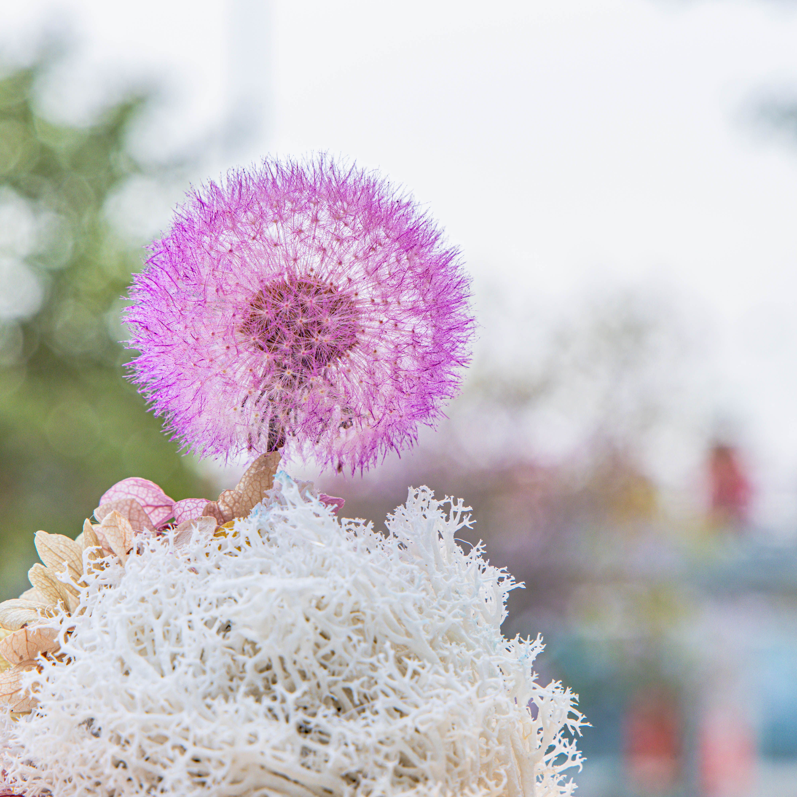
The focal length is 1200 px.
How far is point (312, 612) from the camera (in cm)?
13.3
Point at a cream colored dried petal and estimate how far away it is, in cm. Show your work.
Position in the image: (249, 487)
Endpoints: (224, 520), (278, 453)
Span in the image = sqrt((278 - 224)^2 + (520 - 453)^2) = 86 px
True span: about 1.1 cm
Distance from the camera = focal length * true span / span in the image = 1200 * 1.1 / 86 = 15.3 cm
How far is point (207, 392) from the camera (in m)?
0.160
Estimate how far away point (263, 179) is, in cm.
16.1
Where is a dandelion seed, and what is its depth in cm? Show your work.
Position in the image: (300, 317)
Endpoints: (126, 320), (468, 312)
Span in the image = sqrt((468 - 126)^2 + (320 - 312)^2) = 342 px
True span: about 4.5 cm
Distance from the camera = focal length * true span / span in the image = 1200 * 4.5 / 342 = 15.8 cm
